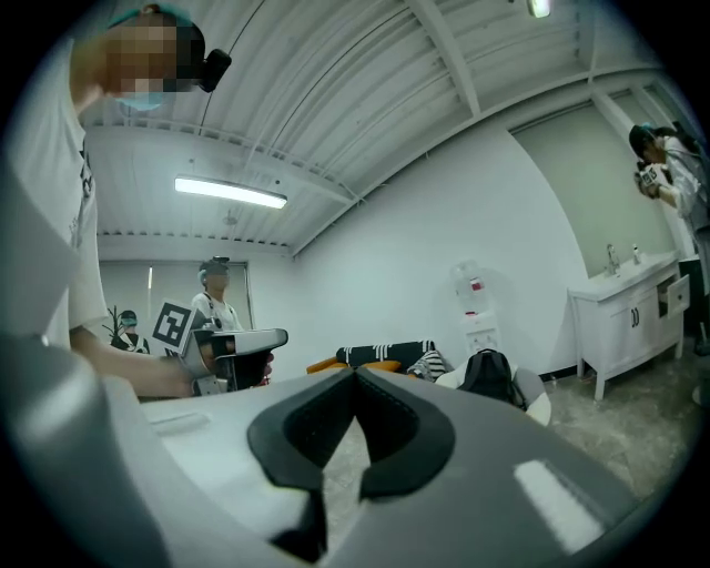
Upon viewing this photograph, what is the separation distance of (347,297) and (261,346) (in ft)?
8.041

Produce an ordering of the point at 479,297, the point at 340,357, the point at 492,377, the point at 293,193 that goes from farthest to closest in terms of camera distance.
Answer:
the point at 340,357
the point at 293,193
the point at 479,297
the point at 492,377

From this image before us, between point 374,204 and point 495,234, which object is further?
point 374,204

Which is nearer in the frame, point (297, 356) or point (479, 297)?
point (479, 297)

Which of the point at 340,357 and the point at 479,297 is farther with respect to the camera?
the point at 340,357

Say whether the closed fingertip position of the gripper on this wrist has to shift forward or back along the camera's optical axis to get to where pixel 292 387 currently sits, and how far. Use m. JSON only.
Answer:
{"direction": "back", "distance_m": 0.027}

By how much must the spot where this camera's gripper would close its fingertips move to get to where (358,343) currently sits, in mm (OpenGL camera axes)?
(82, -842, -2365)

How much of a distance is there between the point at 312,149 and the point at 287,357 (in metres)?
3.379

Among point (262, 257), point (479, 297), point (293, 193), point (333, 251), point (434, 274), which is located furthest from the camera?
point (262, 257)

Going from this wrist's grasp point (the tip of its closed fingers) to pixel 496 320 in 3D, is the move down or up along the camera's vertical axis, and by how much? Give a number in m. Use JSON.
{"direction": "down", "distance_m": 0.225}

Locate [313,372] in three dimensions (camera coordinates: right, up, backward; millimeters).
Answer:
(-579, -1249, -2197)

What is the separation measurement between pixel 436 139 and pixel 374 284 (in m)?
1.969

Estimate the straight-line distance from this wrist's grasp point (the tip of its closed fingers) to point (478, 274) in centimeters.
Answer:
157.0

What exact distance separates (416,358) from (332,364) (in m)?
1.317

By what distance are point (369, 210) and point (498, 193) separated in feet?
5.418

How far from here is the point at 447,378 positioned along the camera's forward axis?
1130 millimetres

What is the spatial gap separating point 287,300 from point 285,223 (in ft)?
5.067

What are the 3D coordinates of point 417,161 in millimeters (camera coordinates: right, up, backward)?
(821, 1592, -1793)

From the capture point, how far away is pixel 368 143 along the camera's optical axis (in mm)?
1614

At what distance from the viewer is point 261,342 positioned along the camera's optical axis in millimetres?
202

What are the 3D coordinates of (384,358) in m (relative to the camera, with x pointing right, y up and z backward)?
(0.393, -0.959, -2.040)

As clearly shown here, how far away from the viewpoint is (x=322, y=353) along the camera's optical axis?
3.081m

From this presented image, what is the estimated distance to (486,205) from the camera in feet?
4.321

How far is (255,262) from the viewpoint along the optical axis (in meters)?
3.114

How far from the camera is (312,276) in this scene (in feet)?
10.979

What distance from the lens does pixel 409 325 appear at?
192.3 cm

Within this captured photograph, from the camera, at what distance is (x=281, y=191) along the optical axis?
203.7 centimetres
